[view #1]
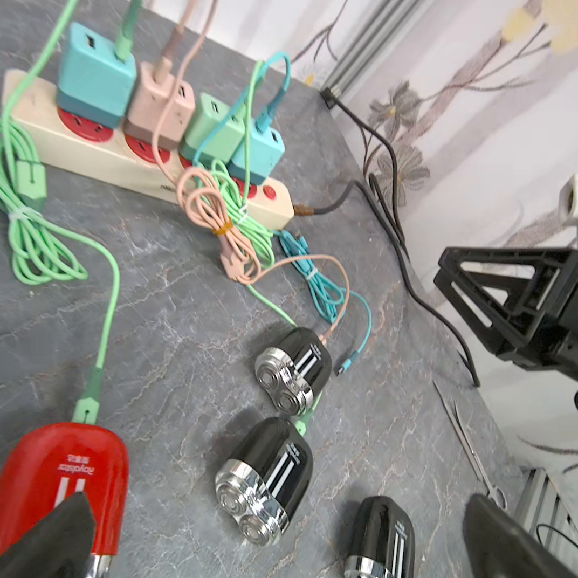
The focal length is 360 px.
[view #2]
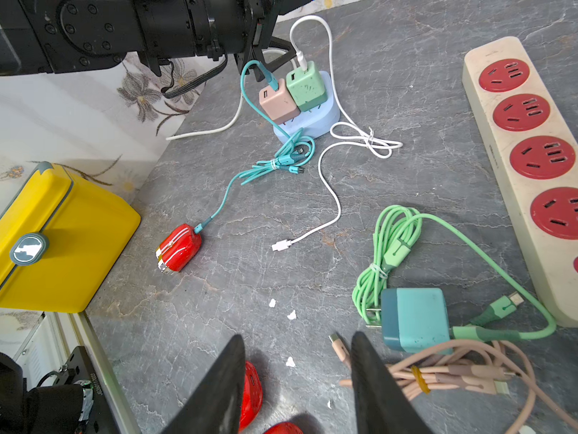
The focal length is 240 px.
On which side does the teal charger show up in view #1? left
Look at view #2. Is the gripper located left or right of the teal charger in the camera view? left
